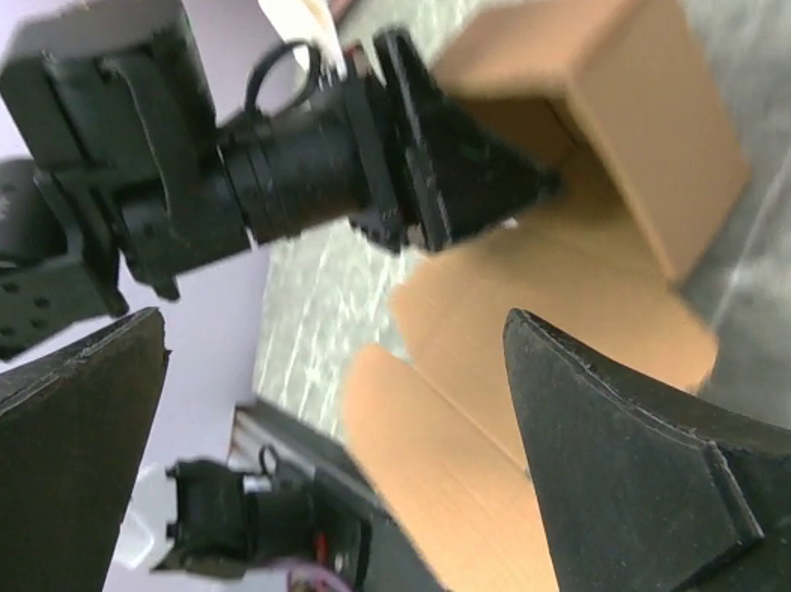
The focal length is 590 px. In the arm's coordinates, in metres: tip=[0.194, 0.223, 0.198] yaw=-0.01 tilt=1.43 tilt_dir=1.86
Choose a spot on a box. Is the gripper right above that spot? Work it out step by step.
Box: at (591, 75)
Where the gripper would land: (784, 376)
Offset right in the image ≈ 0.026 m, after correcting for the viewing angle (in raw pixels, the point is left of the landing spot)
Offset up in the image ≈ 0.083 m
Image right, in the arm's axes = (cos(yaw), sin(yaw)) = (cos(-0.01), sin(-0.01)) = (1.000, -0.010)
Image up, in the arm's axes = (-sin(yaw), cos(yaw)) = (0.010, 1.000)
Move = offset right * image right + offset up * image up = 0.026 * (1.000, -0.010) + 0.083 * (0.010, 1.000) = (0.027, 0.083) m
Goal = tip + move = (0.194, 0.223) + (0.027, 0.083) = (0.221, 0.306) m
Length of the move = sqrt(0.027^2 + 0.083^2) = 0.087 m
Lined up (within 0.02 m)? 0.087 >= 0.02, so no
